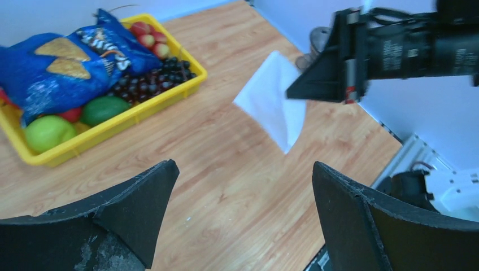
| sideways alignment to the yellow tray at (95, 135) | left 26.5 centimeters |
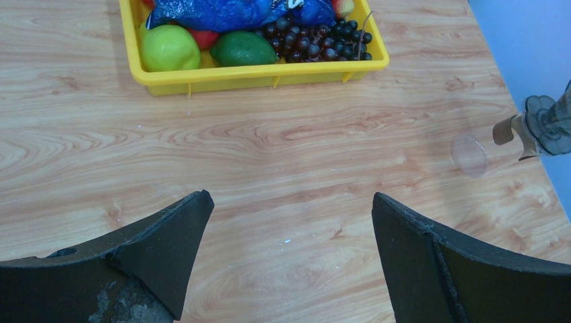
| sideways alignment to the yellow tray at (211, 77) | left 9.8 centimeters |
